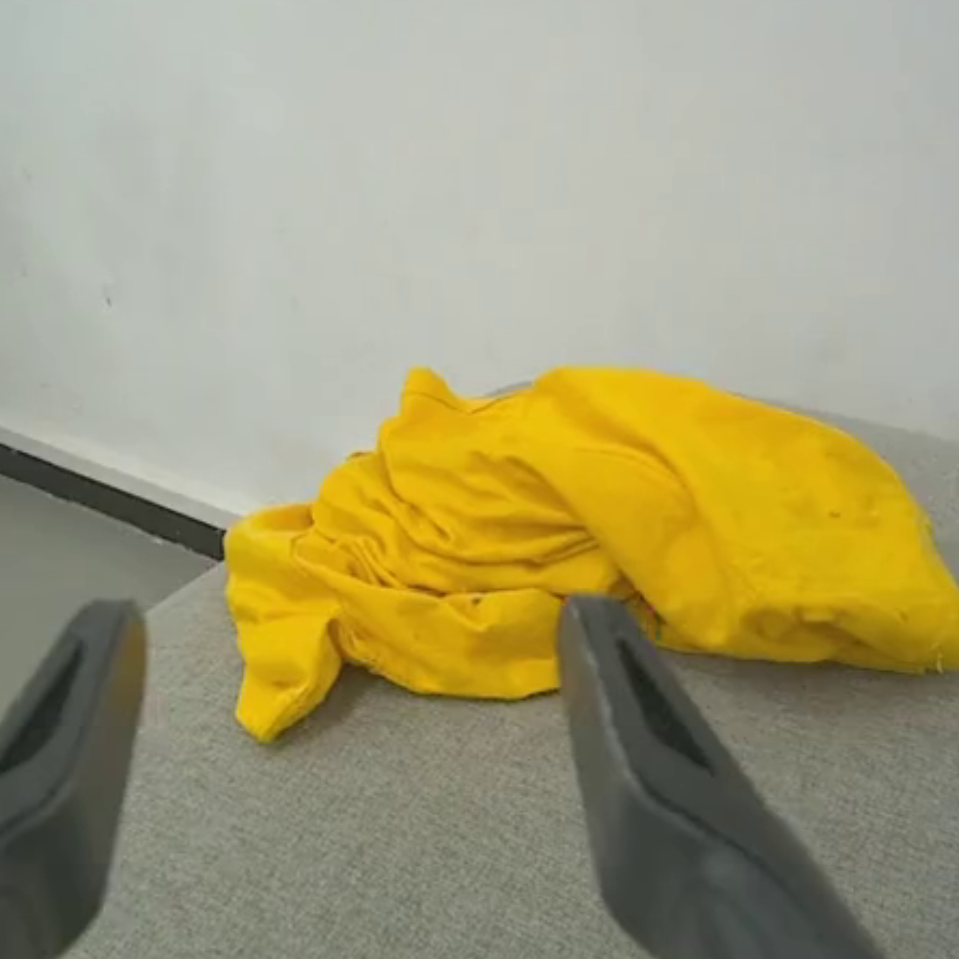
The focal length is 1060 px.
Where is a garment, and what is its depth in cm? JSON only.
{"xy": [621, 483], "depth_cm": 33.8}
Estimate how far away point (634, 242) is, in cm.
74.1
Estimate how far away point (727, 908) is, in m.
0.070
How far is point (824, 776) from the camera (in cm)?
30.4
